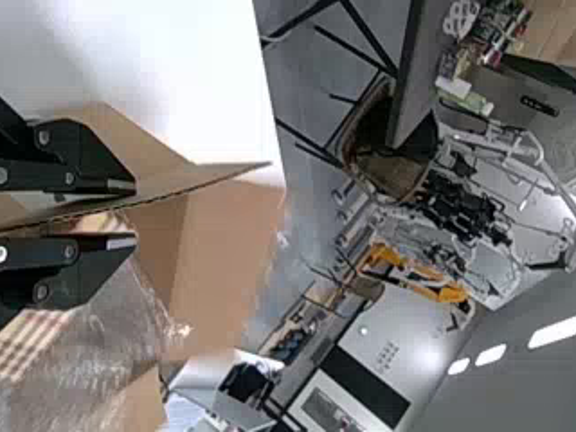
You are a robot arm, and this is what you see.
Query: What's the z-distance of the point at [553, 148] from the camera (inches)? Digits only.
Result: 155.9
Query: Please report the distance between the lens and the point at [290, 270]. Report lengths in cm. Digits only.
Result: 376.9
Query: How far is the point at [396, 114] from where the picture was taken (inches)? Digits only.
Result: 44.8
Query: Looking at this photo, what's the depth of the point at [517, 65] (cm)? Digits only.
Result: 375.5
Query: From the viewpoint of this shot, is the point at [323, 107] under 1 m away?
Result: Nope.
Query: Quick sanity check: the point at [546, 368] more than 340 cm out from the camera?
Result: Yep.
